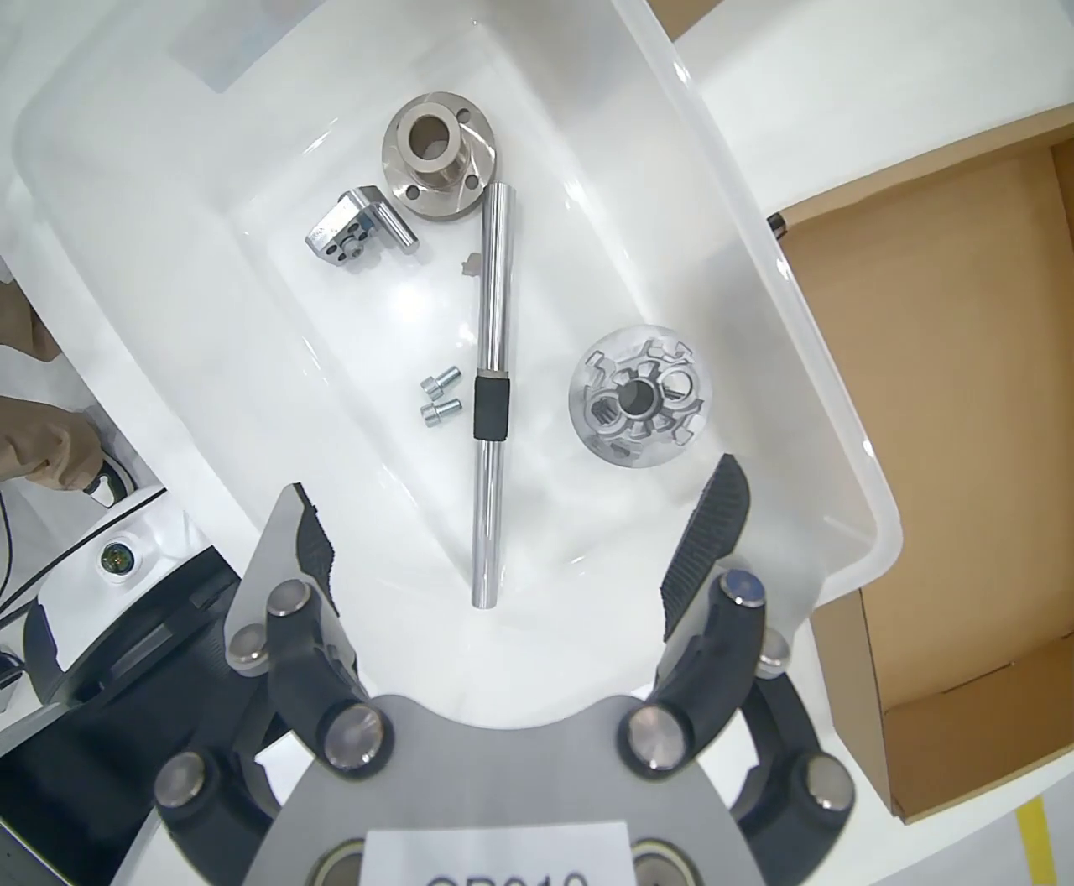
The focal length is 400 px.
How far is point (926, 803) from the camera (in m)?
0.190
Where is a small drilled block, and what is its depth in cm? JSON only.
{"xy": [356, 231], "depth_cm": 20.0}
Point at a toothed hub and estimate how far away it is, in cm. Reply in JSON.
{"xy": [640, 405], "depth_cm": 16.1}
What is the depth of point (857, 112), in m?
0.185
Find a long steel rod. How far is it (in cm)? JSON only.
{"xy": [490, 336], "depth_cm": 21.1}
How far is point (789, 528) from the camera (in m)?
0.083
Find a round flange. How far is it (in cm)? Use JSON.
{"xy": [440, 154], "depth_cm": 19.5}
